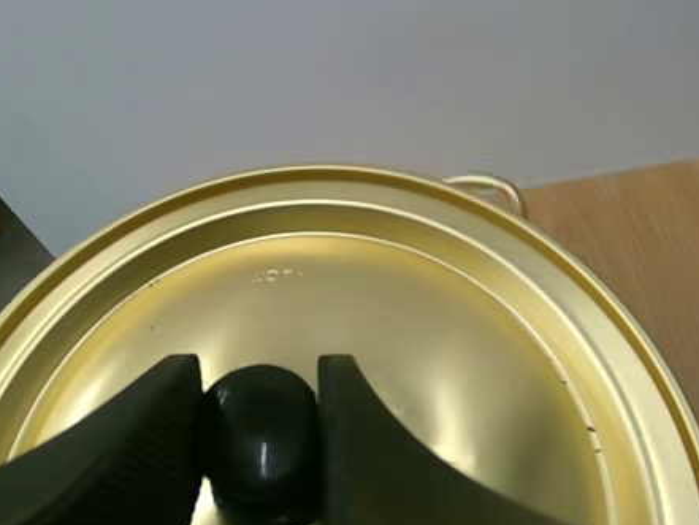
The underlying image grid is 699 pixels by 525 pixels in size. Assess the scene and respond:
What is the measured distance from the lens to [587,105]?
0.396m

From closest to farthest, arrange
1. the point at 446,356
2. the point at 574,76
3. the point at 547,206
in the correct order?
1. the point at 446,356
2. the point at 574,76
3. the point at 547,206

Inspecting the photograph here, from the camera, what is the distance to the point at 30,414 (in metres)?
0.156

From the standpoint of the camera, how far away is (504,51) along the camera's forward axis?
1.231ft

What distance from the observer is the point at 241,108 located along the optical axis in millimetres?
425

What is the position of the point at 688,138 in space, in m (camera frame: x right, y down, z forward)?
(0.222, -0.081, 0.405)

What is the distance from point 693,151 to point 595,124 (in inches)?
2.74

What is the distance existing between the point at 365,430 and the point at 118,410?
0.039 meters

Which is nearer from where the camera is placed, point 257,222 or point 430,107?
point 257,222

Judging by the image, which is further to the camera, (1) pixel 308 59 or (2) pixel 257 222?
(1) pixel 308 59

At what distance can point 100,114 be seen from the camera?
441mm

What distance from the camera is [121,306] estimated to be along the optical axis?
171 mm

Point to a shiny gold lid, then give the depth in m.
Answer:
[441,322], 0.161 m

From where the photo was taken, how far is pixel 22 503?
0.066 metres

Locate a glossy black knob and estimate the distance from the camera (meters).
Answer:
[263, 441], 0.107 meters

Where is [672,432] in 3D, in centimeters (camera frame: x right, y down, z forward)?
(6.4, 3.3, 12.5)

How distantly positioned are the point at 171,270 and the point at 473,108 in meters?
0.286

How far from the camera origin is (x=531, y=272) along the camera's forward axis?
0.153m

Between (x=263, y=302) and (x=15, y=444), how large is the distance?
71mm
